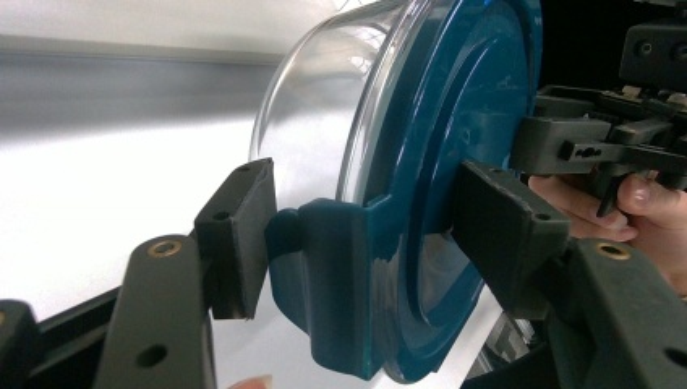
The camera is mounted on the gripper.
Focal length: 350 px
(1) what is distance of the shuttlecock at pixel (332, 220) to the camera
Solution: I'd need a view that shows the shuttlecock, and this one doesn't.
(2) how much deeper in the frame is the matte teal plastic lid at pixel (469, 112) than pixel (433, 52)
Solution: ~2.2 centimeters
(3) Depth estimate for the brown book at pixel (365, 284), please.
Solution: I don't see a brown book.
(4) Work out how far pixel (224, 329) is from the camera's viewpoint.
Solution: ~17.8 centimeters
